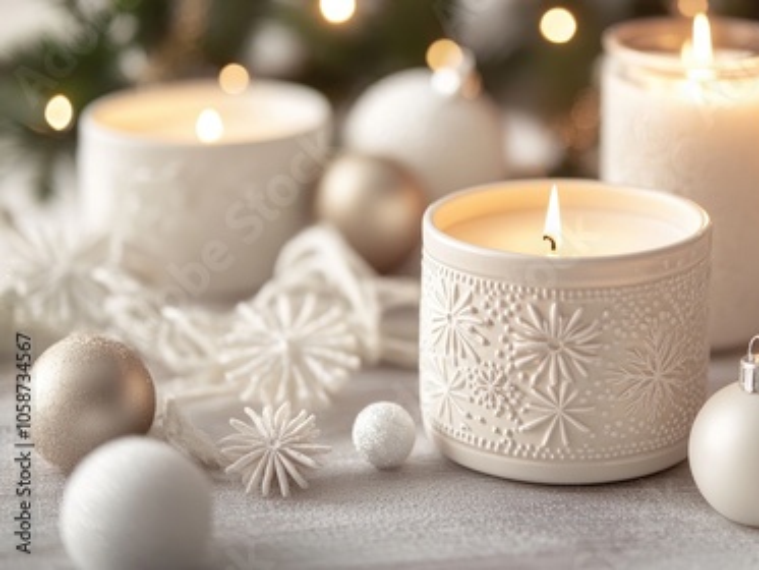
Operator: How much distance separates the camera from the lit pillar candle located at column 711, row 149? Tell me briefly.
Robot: The lit pillar candle located at column 711, row 149 sits 83.2 cm from the camera.
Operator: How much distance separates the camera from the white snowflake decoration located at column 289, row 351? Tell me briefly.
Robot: The white snowflake decoration located at column 289, row 351 sits 79.6 cm from the camera.
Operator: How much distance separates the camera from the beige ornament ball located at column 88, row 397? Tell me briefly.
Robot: The beige ornament ball located at column 88, row 397 sits 72.2 cm from the camera.
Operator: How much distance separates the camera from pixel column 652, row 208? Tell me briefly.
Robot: Pixel column 652, row 208 sits 77.1 cm from the camera.
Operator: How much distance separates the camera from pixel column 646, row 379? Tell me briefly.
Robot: Pixel column 646, row 379 sits 72.2 cm from the camera.
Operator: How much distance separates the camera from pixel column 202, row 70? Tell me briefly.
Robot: Pixel column 202, row 70 sits 101.2 cm from the camera.
